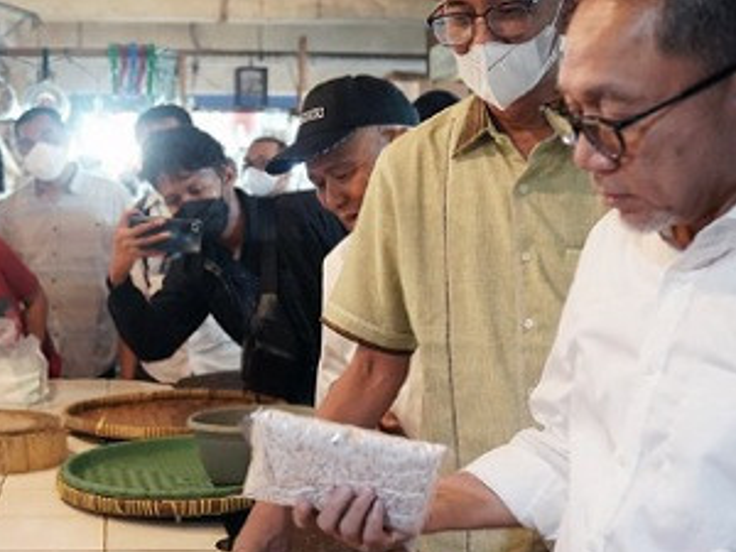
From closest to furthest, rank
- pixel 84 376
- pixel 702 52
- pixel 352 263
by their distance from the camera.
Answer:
pixel 702 52 → pixel 352 263 → pixel 84 376

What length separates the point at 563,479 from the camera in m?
1.87

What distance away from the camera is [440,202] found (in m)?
2.25

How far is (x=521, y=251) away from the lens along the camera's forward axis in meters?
2.20

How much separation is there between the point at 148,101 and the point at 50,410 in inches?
239

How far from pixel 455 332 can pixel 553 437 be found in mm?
366

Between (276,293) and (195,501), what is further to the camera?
(276,293)

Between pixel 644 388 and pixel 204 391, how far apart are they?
1976mm

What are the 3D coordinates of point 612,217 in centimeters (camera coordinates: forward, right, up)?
(190, 39, 9)

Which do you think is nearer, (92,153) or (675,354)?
(675,354)

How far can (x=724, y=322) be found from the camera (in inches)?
62.0

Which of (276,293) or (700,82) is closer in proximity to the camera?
(700,82)

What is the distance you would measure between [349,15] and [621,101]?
36.8 ft

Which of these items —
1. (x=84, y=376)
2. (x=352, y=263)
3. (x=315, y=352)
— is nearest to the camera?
(x=352, y=263)

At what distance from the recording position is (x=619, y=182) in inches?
61.9

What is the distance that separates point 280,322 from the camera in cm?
342

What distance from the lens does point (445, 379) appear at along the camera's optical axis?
2.23 m

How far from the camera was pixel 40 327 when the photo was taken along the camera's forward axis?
4.32m

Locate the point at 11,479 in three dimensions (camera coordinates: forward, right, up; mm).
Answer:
(2764, -919, -525)

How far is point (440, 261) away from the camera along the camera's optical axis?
7.35 ft

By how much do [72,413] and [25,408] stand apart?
32 centimetres

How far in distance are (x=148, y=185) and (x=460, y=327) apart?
210 cm

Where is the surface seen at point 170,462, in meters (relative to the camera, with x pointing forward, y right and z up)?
(2.78, -0.50, -0.47)
